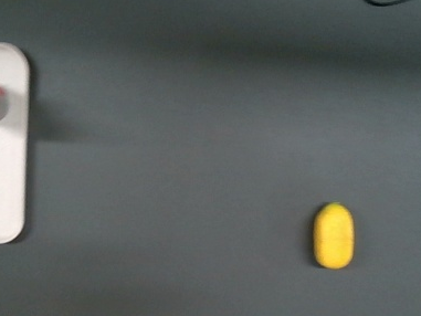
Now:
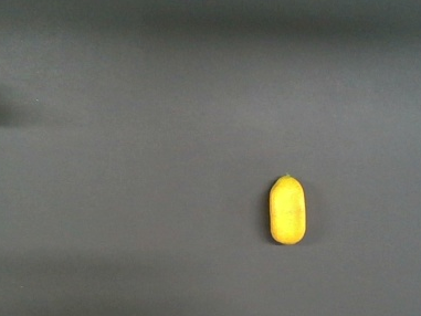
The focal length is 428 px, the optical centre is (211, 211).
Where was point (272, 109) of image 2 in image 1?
[322, 138]
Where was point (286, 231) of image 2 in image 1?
[333, 257]
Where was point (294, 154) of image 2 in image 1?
[341, 181]
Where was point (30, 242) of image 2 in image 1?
[79, 255]
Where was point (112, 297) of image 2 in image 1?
[156, 312]
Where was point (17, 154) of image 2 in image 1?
[71, 169]
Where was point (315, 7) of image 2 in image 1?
[370, 41]
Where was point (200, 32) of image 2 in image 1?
[257, 60]
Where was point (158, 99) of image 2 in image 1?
[213, 123]
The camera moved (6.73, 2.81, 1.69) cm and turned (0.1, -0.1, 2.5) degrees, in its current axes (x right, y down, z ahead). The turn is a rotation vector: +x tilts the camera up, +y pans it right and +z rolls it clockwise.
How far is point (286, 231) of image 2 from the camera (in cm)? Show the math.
Same point in image 1: (333, 257)
Lens distortion: small
With the camera's turn undone = (333, 257) rotated by (-0.1, 0.1, -2.5) degrees = (336, 252)
Parallax in x = 336 - 286 = 50 px
Pixels from centre = 336 - 211 = 125 px
Depth = (focal length * move right - pixels from centre * move ahead) / parallax = (428 * 6.73 - 125 * 1.69) / 50 = (2880.44 - 211.25) / 50 = 2669.19 / 50 = 53.4 cm
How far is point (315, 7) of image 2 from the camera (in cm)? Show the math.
Same point in image 1: (370, 41)
Lens distortion: small
With the camera's turn undone = (370, 41) rotated by (-0.1, 0.1, -2.5) degrees = (363, 35)
Parallax in x = 363 - 315 = 48 px
Pixels from centre = 363 - 211 = 152 px
Depth = (focal length * move right - pixels from centre * move ahead) / parallax = (428 * 6.73 - 152 * 1.69) / 48 = (2880.44 - 256.88) / 48 = 2623.56 / 48 = 54.7 cm
